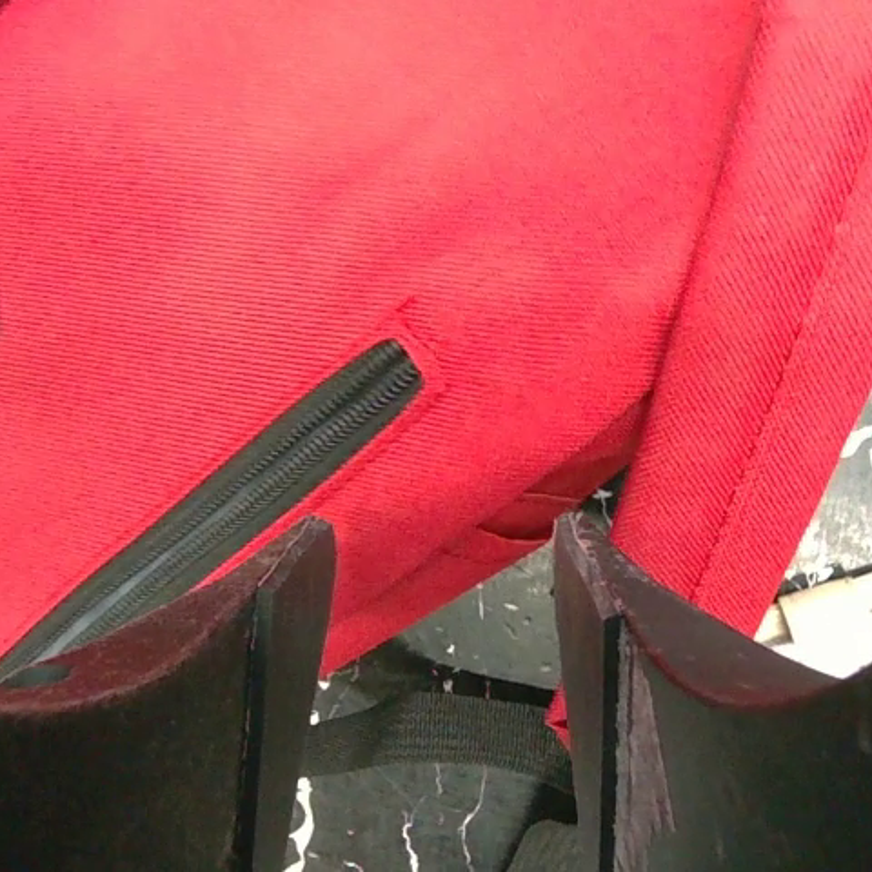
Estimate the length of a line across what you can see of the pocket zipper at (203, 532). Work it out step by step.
True size ≈ 1.7 cm
Edges: (179, 503), (226, 560)
Size in pixels = sqrt((226 - 179)^2 + (560 - 503)^2) = 74 px
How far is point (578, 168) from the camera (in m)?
0.148
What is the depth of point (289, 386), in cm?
16.8
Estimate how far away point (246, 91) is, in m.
0.164
